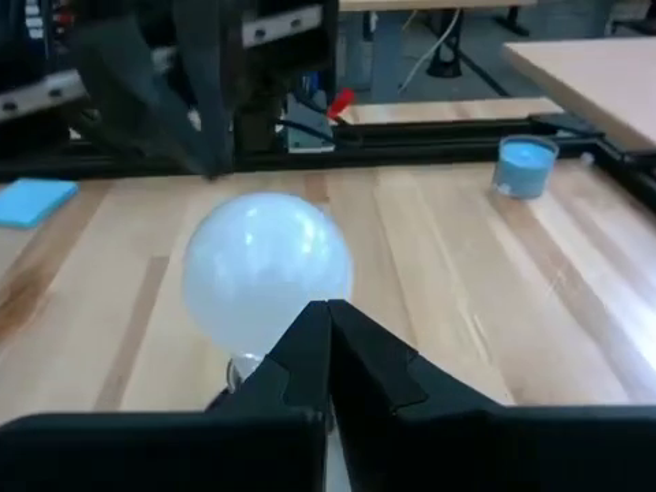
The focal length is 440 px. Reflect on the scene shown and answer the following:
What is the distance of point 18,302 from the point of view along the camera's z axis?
12.68 inches

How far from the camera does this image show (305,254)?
0.446ft

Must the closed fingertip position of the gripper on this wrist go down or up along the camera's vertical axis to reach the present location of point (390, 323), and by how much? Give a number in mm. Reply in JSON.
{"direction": "down", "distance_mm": 35}

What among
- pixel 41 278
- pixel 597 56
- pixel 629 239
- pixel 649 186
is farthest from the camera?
pixel 597 56

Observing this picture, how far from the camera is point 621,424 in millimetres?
37

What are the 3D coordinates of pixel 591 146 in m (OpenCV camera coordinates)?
(0.280, -0.106, 0.491)

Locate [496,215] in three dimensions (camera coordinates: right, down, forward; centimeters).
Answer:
(15.2, -2.8, 41.5)

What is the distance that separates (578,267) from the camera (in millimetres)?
357

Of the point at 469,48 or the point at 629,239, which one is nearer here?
the point at 629,239

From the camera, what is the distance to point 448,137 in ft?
1.696

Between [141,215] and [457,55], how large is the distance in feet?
10.754

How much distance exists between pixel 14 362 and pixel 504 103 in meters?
0.642

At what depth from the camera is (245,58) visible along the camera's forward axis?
211 millimetres

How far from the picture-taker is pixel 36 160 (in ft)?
1.559

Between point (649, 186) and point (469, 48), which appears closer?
point (649, 186)

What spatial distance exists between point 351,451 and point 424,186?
394 millimetres

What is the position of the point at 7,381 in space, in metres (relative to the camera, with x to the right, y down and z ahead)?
(-0.203, 0.086, 0.266)

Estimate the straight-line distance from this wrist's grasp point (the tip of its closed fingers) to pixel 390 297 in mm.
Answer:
225

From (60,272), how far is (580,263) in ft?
1.364

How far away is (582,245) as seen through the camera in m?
0.379

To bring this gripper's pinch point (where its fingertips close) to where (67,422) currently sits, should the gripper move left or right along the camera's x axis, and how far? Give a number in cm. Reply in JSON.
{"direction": "left", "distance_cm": 2.3}

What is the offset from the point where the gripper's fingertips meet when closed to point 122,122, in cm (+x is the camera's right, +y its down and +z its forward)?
(-9.8, -7.5, 8.8)

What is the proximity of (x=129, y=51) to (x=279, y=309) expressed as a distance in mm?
124

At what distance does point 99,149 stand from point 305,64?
340mm

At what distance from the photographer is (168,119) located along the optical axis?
16.9 cm

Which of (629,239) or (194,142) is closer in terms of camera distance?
(194,142)

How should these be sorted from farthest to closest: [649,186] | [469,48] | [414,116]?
[469,48], [414,116], [649,186]
